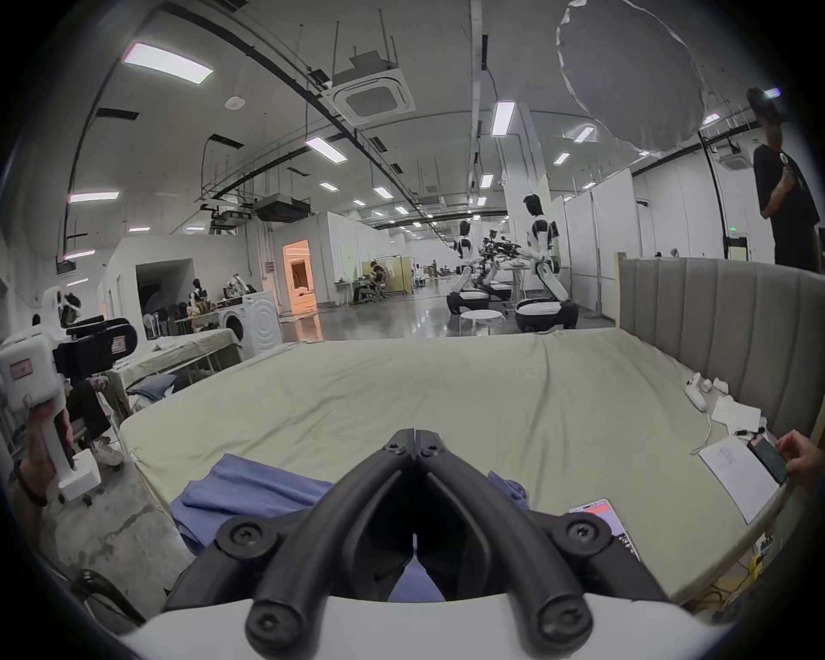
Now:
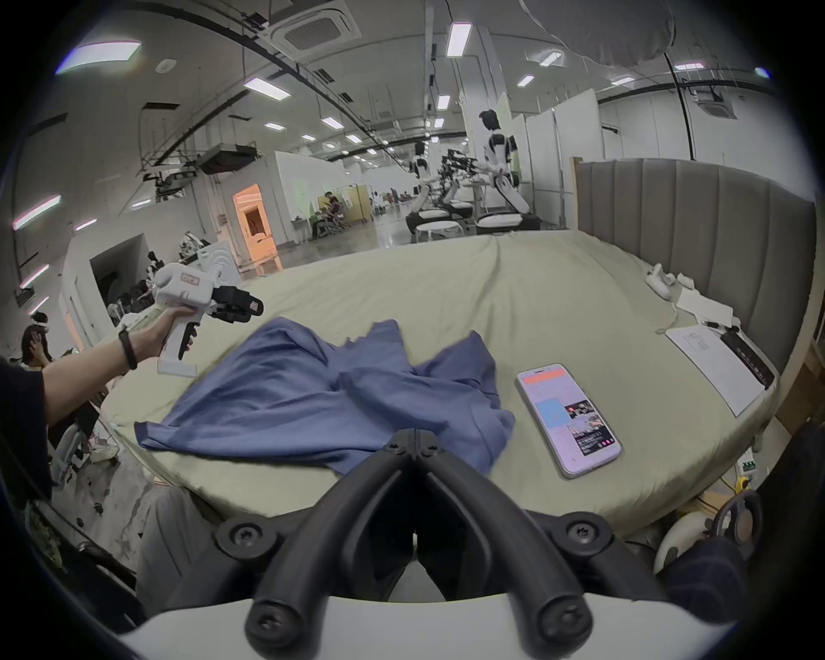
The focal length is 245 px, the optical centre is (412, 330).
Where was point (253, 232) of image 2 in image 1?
[296, 285]
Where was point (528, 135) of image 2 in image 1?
[567, 217]
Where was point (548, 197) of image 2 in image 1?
[585, 282]
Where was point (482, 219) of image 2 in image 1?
[522, 306]
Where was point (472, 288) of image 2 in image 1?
[525, 405]
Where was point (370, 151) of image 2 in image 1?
[415, 224]
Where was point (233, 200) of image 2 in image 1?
[282, 250]
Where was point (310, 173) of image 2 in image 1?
[357, 239]
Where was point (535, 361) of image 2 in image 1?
[583, 493]
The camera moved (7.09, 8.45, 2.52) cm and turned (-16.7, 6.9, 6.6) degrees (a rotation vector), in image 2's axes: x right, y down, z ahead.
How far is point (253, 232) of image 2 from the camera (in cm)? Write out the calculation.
Match in image 1: (296, 285)
Lens distortion: too large to triangulate
Estimated depth ≈ 672.7 cm
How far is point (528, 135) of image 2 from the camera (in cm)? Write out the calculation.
Match in image 1: (567, 217)
Lens distortion: too large to triangulate
Estimated depth ≈ 288.9 cm
